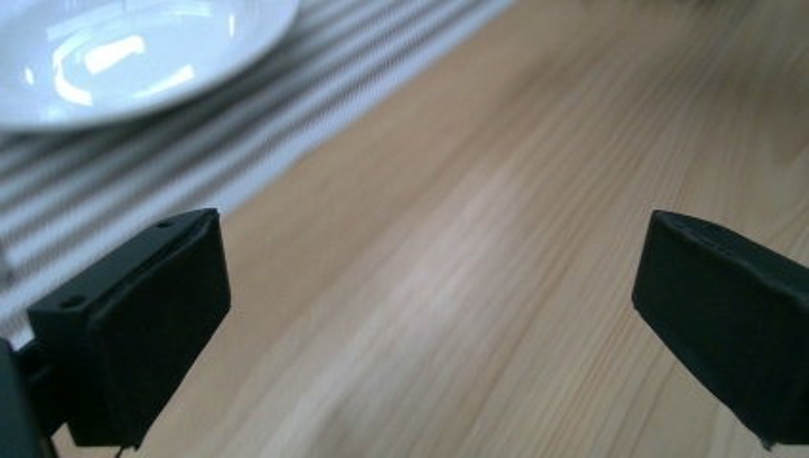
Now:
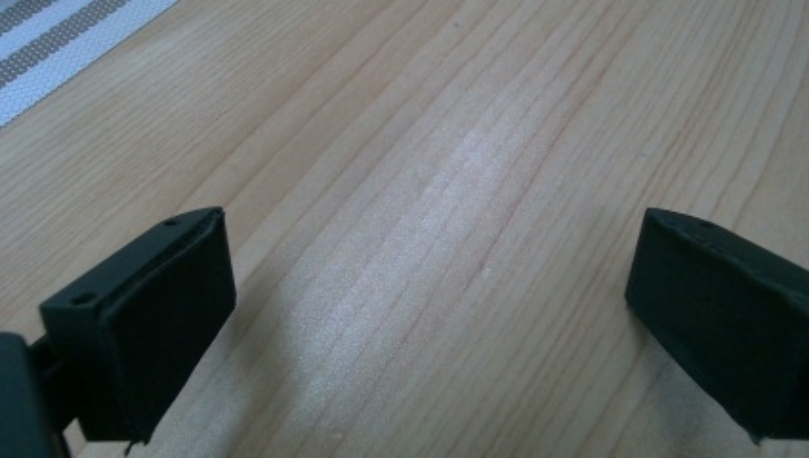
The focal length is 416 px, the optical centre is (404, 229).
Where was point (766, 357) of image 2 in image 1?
on the gripper
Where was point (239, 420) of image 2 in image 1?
out of view
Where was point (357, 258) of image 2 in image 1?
[372, 432]
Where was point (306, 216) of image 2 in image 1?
[336, 394]
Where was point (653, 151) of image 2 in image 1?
[585, 357]
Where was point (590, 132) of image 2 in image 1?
[541, 339]
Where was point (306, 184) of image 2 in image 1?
[337, 368]
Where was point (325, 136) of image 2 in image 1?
[353, 329]
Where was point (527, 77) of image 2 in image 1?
[499, 290]
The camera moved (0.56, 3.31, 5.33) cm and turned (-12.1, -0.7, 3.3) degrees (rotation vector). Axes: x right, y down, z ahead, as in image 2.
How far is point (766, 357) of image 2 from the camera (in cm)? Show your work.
Match in image 1: it moves with the camera, so can't triangulate
Estimated depth: about 6.1 cm
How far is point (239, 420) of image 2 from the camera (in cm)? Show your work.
Match in image 1: out of view, so can't triangulate
Estimated depth: about 9.3 cm
